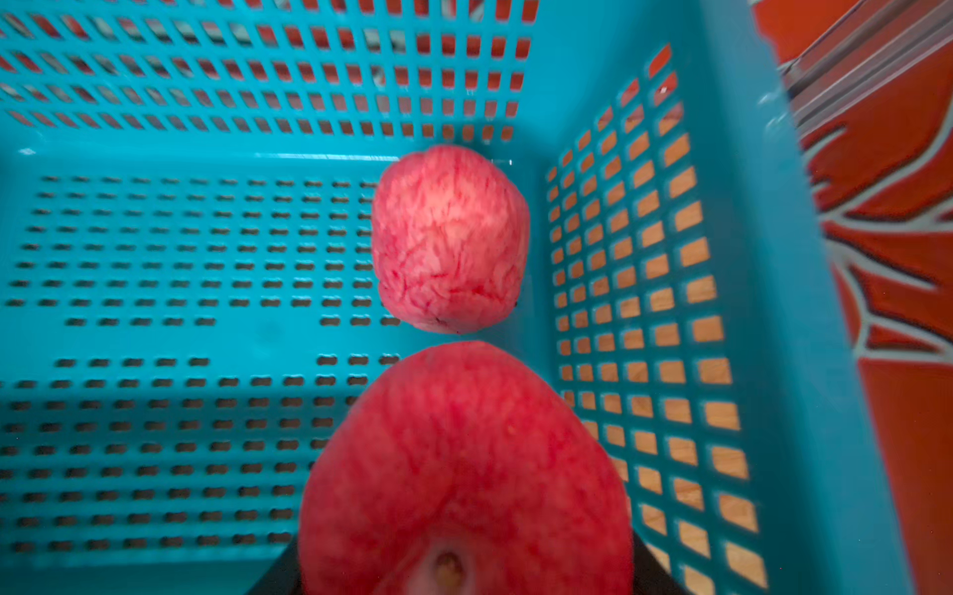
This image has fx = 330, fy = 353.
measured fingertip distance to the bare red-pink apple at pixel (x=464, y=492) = 4.1 centimetres
